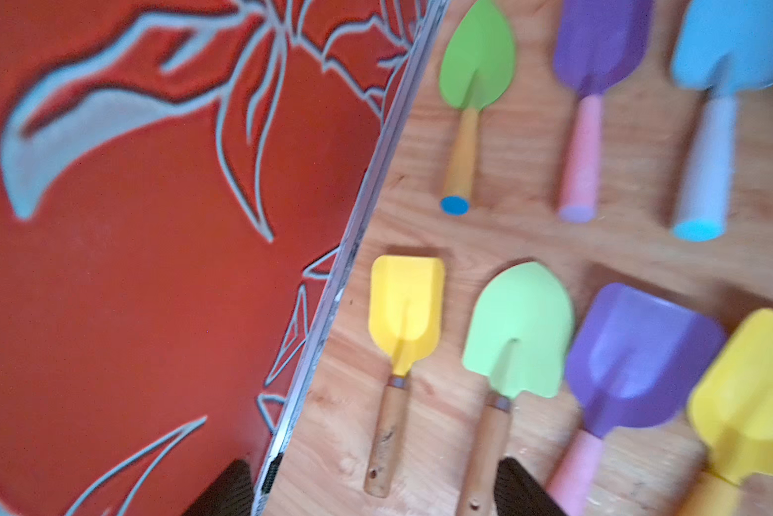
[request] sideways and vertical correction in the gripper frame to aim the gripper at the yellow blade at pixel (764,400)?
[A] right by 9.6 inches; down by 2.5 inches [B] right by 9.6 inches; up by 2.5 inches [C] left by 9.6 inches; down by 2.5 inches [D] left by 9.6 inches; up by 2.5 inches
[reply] [A] right by 9.6 inches; down by 2.5 inches
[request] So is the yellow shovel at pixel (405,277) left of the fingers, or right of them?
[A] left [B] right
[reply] [B] right
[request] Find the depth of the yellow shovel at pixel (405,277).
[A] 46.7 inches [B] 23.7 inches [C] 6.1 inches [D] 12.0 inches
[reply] [D] 12.0 inches
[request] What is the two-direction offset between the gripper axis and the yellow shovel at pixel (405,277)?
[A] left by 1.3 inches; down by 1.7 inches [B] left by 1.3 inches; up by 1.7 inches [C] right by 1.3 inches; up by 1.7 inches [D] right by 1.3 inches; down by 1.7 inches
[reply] [D] right by 1.3 inches; down by 1.7 inches
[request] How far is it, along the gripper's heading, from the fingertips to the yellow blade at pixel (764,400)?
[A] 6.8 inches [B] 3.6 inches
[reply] [B] 3.6 inches
